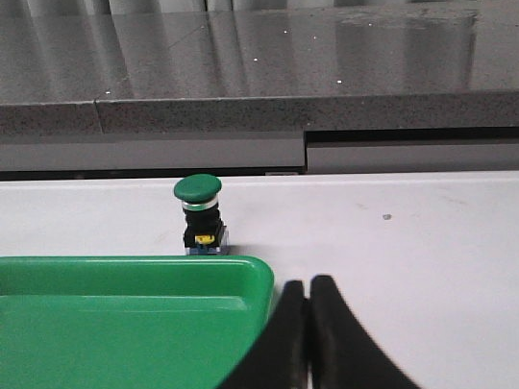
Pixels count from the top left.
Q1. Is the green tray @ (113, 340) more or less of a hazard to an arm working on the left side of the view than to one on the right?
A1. More

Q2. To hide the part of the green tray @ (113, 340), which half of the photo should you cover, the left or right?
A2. Left

